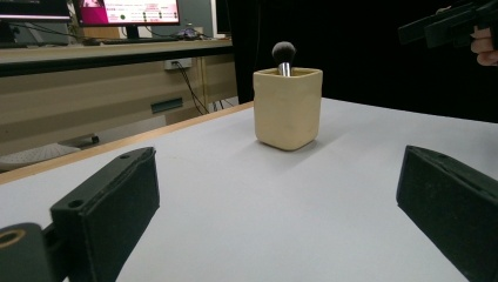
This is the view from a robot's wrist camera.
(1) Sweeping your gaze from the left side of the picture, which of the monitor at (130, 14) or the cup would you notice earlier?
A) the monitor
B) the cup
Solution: A) the monitor
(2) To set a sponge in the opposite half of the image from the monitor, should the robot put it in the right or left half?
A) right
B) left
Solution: A) right
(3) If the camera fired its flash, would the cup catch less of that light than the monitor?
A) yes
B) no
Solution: B) no
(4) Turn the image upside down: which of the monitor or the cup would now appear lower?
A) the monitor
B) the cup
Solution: A) the monitor
